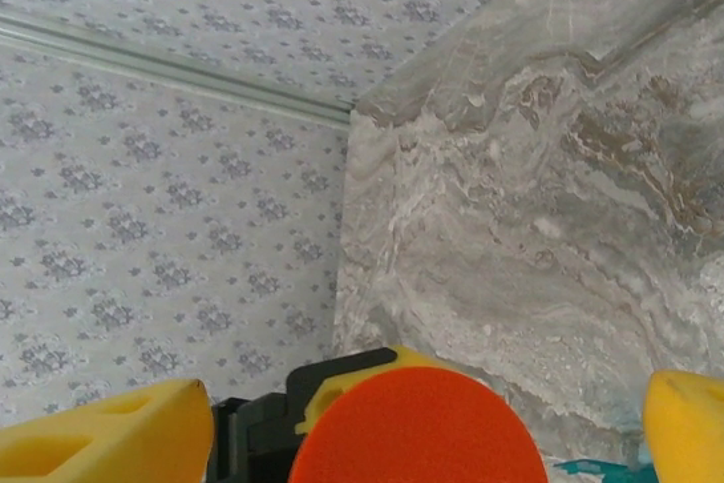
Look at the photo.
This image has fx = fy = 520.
Question: How far into the scene is the orange cap located at <417, 446>, counting from the camera? Measure in millimeters. Roughly is fine.
Answer: about 99 mm

Question: Estimate the vertical offset, in the gripper frame, from the end-effector axis to the orange cap located at <417, 446>. Measure in millimeters. Roughly is fine.
Answer: 13 mm down

Question: Estimate how far the orange cap located at <417, 446> sits to the left or right of the gripper tips. Measure in millimeters. Roughly is fine.
Answer: 2 mm left

